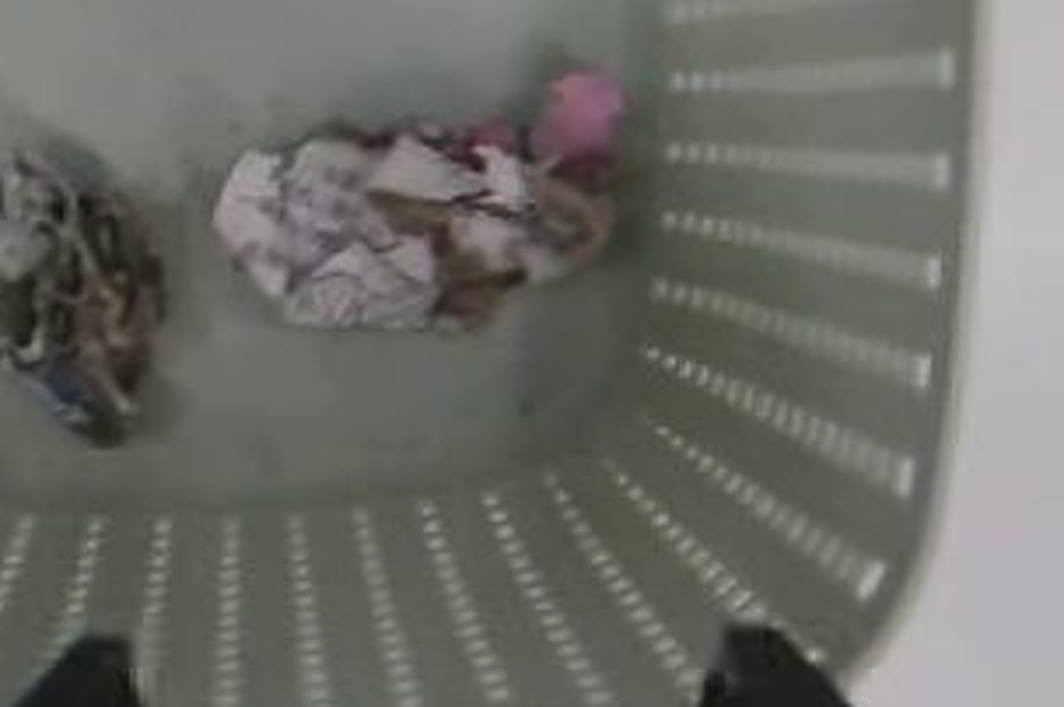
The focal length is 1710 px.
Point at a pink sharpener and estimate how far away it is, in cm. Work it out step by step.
Pixel: (579, 117)
Edge pixels: (568, 163), (594, 76)
Apparent span = √((594 − 568)² + (163 − 76)²) = 91 px
Physical span ≈ 1.4 cm
Depth = focal length × physical span / apparent span = 1710 × 1.4 / 91 = 26.3 cm
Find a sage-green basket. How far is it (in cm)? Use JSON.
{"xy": [176, 600], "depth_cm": 23.6}
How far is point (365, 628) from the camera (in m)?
0.225
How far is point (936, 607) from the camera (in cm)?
28.2
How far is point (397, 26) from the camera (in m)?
0.263
